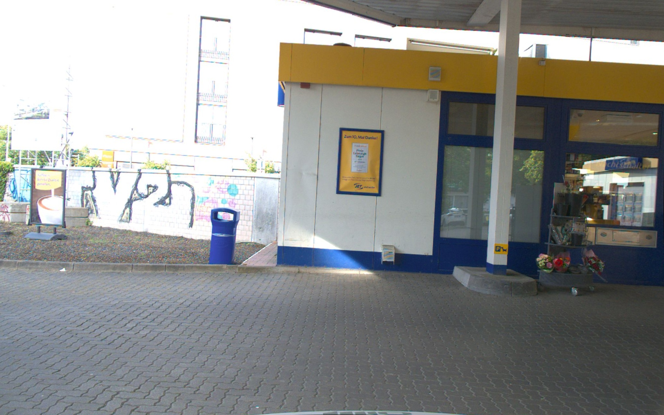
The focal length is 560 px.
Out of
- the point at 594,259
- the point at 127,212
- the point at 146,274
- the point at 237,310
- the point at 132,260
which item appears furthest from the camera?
the point at 127,212

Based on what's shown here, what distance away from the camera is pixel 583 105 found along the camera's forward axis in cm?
924

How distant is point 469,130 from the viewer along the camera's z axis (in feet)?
30.7

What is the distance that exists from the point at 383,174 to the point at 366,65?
5.65 feet

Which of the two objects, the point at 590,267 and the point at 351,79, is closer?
the point at 590,267

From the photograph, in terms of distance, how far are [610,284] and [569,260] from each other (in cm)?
71

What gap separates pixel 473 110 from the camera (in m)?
9.31

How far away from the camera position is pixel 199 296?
7425 millimetres

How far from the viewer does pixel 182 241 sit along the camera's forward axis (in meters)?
14.2

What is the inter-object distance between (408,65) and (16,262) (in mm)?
7329

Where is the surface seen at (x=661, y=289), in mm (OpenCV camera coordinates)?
(5121, 1290, 8839)

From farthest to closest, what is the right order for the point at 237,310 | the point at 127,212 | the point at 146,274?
the point at 127,212, the point at 146,274, the point at 237,310

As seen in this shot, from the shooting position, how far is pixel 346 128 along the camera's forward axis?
364 inches

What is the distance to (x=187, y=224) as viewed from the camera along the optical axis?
15.6 m

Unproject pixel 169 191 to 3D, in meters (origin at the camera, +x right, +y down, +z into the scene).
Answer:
(-4.85, -0.35, 16.11)

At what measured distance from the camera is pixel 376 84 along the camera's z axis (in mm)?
9140

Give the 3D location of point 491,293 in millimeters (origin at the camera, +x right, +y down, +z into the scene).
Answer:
(2174, 1200, 7888)

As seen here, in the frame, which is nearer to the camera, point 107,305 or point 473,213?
point 107,305

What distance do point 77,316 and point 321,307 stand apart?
9.22 ft

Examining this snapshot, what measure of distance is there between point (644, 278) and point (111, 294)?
837cm

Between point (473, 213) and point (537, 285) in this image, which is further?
point (473, 213)

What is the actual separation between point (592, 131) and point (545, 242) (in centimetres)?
467

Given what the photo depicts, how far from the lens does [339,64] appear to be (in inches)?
361
